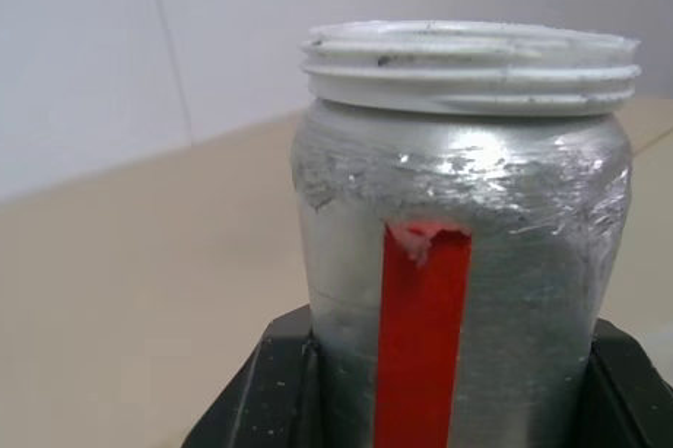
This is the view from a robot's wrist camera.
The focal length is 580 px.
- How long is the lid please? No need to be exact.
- 4 cm
